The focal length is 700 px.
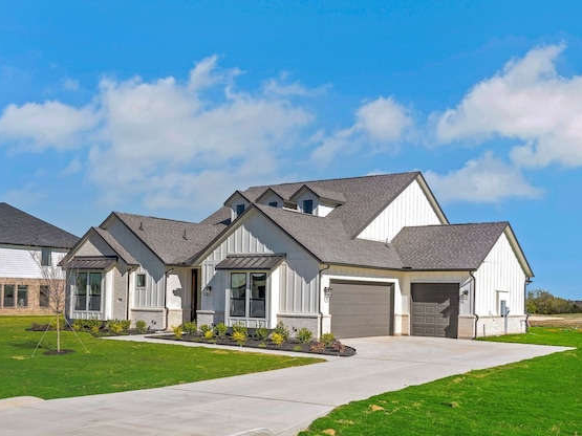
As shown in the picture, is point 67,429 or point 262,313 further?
point 262,313

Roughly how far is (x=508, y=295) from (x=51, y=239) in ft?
113

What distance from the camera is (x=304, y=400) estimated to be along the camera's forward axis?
521 inches

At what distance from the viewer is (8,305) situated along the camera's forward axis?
49.7m

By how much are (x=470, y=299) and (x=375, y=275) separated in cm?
425

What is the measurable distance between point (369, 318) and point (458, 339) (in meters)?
3.99

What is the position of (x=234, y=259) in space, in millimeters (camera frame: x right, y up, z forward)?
(-2389, -1750, 29471)

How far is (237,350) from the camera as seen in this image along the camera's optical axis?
2428 cm

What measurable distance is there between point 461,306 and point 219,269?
35.3 ft

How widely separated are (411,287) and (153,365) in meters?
16.3

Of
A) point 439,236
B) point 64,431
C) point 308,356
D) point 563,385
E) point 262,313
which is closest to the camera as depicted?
point 64,431

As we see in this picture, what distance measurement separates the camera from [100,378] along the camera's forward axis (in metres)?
16.3

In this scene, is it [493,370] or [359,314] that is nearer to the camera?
[493,370]

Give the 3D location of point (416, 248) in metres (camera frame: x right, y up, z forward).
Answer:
(6.08, -1.49, 33.58)

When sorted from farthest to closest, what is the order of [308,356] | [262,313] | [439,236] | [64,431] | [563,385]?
[439,236], [262,313], [308,356], [563,385], [64,431]

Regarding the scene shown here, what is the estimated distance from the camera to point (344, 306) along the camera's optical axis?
28.9 m

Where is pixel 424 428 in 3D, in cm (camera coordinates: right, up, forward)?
(208, -328, 1086)

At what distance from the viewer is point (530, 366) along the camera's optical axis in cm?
1962

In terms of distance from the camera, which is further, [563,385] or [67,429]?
[563,385]

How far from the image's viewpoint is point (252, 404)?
1289 centimetres

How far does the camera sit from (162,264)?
109ft

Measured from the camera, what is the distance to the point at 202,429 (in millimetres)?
10549

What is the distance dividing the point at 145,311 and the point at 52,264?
67.4 feet
